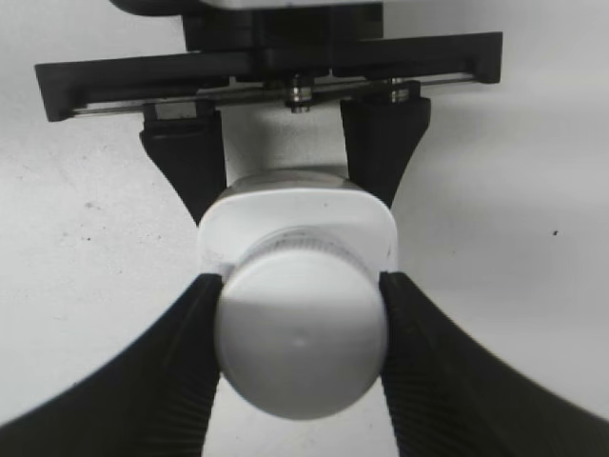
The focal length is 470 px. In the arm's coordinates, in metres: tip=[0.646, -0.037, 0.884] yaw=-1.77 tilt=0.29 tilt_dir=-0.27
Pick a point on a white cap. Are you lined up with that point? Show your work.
White cap: pixel (300, 342)
Where the gripper would land: (302, 308)
Gap right in the image ≈ -0.001 m
Gap up in the image ≈ 0.001 m
Image right, in the arm's axes = (cos(yaw), sin(yaw)) = (cos(-1.77), sin(-1.77)) = (-0.198, -0.980)
Image up, in the arm's axes = (-sin(yaw), cos(yaw)) = (0.980, -0.198)
Move = gap right × image right + gap up × image up = -0.001 × (-0.198, -0.980) + 0.001 × (0.980, -0.198) = (0.001, 0.001) m
Goal = tip + move = (0.646, -0.037) + (0.001, 0.001) = (0.647, -0.036) m
Distance to move = √(0.001² + 0.001²) = 0.001 m
Lined up (within 0.02 m)? 0.001 < 0.02, so yes
